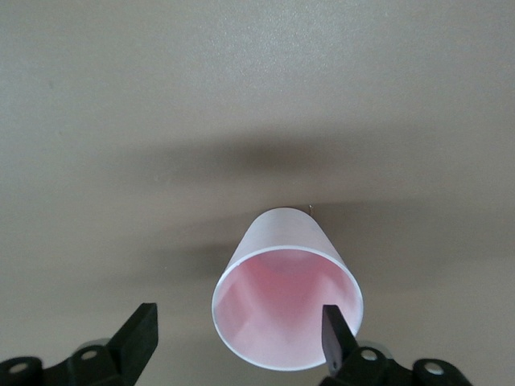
Query: If we only count the gripper's forward direction, how far is the pink cup from the fingertips?
Result: 2.9 in
Query: Is the robot's tool lined up with the pink cup, allowing 0.6 in of error? (Y/N)
Result: N
